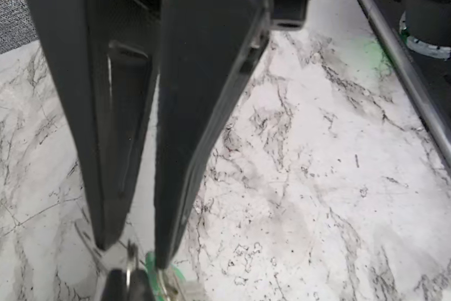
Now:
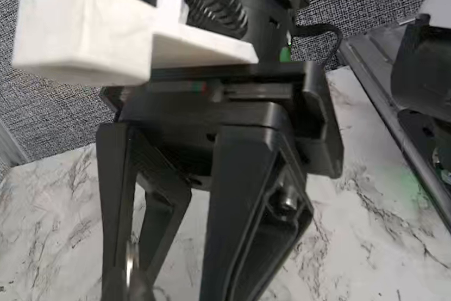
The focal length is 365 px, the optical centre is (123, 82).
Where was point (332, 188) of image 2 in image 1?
[298, 61]
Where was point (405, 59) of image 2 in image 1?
out of view
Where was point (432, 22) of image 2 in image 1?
out of view
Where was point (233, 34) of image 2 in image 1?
moved
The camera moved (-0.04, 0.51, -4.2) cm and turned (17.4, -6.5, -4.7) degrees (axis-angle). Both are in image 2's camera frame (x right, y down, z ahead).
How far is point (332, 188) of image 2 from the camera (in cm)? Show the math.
In image 1: (298, 61)
Lens distortion: small, but non-square pixels can throw off triangulation
Estimated depth ≈ 40.8 cm
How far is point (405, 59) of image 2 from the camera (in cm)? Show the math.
In image 1: out of view, so can't triangulate
Estimated depth ≈ 31.0 cm
